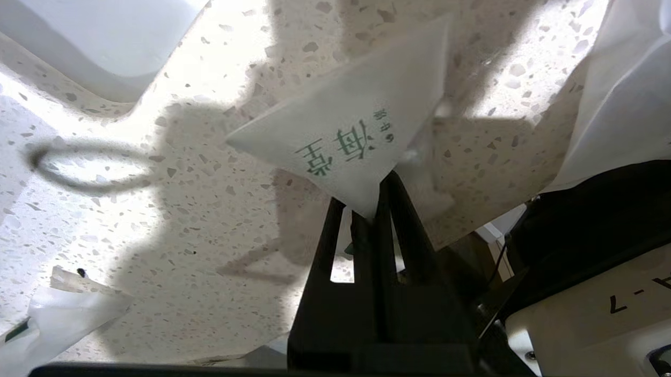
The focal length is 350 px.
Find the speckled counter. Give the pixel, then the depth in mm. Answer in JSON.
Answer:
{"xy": [172, 220], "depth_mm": 150}

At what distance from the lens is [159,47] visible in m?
0.107

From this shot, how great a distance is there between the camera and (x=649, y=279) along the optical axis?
200 millimetres

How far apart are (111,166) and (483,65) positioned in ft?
0.449

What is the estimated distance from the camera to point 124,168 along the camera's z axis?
0.439 ft

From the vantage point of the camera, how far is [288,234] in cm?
15.4

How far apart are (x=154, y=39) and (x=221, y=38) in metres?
0.022

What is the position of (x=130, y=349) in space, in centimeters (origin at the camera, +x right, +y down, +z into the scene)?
(-13.3, 10.5, 22.4)

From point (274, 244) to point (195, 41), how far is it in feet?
0.291

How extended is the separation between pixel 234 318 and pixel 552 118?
18.3 cm

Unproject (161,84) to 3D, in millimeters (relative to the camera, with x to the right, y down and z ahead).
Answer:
(-56, -33, 113)

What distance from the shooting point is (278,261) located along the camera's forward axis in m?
0.165

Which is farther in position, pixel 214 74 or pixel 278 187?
pixel 278 187

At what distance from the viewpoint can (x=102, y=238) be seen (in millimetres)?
159

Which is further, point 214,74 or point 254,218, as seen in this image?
point 254,218

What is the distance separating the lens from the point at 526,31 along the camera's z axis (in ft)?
0.325

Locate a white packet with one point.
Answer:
(348,132)

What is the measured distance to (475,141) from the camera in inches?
4.80

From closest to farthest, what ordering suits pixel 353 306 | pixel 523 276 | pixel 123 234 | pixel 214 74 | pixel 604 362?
pixel 353 306 < pixel 214 74 < pixel 123 234 < pixel 604 362 < pixel 523 276
